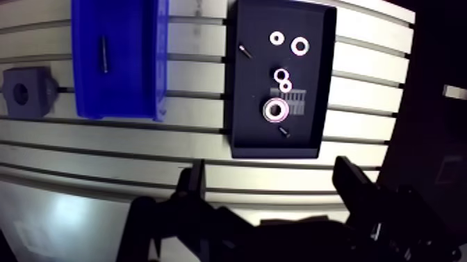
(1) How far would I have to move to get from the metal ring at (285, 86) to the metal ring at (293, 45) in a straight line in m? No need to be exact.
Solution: 0.06 m
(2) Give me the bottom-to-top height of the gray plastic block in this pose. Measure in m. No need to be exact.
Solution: 0.03 m
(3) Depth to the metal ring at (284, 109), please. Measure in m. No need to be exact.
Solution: 0.35 m
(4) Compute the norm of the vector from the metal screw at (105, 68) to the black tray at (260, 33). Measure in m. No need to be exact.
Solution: 0.21 m
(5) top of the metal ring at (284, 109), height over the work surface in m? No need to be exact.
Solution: 0.02 m
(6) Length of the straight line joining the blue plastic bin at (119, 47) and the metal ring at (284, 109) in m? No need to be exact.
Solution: 0.23 m
